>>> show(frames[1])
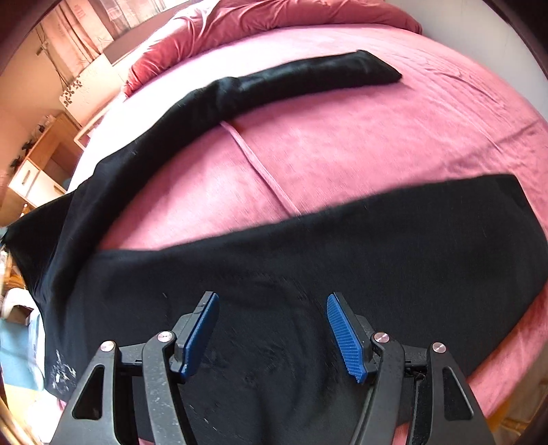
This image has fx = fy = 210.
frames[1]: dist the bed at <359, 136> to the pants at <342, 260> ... 13.0 centimetres
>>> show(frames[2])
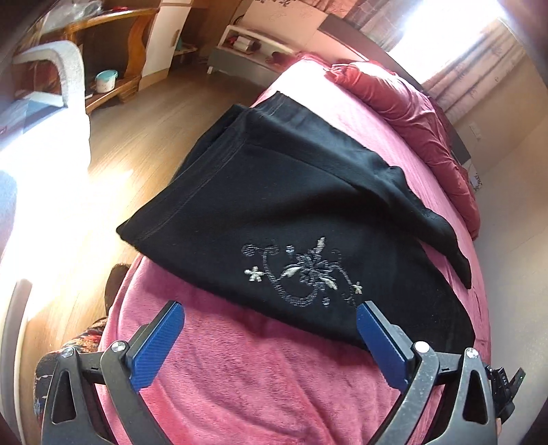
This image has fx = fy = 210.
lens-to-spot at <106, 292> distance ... 41.0 centimetres
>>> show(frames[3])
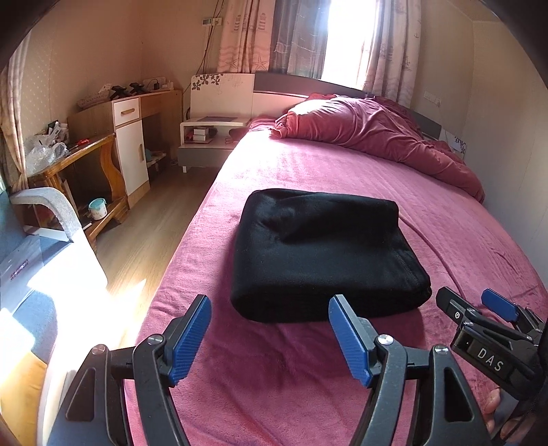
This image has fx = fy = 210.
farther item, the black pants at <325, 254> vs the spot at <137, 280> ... the spot at <137, 280>
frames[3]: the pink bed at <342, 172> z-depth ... 69.8 centimetres
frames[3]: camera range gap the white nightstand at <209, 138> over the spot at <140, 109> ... 50.2 centimetres
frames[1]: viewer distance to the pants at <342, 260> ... 13.2 centimetres
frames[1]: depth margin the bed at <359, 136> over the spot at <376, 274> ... 5.4 centimetres
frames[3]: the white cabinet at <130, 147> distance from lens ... 101.5 centimetres
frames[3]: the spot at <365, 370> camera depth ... 6.2 centimetres
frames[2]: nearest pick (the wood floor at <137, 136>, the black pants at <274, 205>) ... the black pants
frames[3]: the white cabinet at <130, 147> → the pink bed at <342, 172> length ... 121.3 centimetres
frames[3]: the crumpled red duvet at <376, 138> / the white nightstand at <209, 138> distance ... 122.3 centimetres
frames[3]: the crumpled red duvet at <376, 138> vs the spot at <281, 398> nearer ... the spot at <281, 398>
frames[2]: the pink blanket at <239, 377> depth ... 12.3 centimetres
